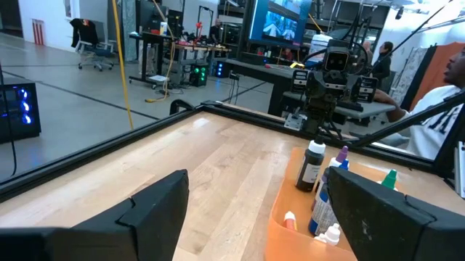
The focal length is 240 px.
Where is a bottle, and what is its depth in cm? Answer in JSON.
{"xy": [314, 156], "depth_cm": 41.5}
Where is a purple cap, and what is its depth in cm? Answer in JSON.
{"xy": [344, 148], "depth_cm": 36.2}
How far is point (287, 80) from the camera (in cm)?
111.3
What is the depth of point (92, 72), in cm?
429.4
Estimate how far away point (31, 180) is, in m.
0.326
